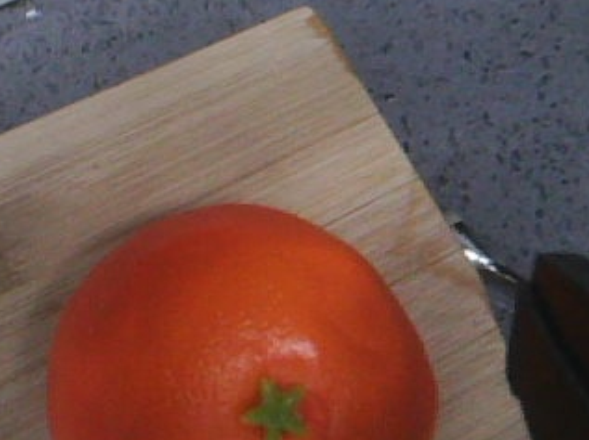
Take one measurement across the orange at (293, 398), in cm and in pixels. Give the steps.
Physical size ≈ 6.9 cm
Edge pixels: (49, 398), (435, 398)
Apparent size = 435 - 49 = 386 px
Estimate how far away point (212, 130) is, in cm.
22.0
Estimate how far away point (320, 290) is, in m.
0.157
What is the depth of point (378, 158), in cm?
22.1
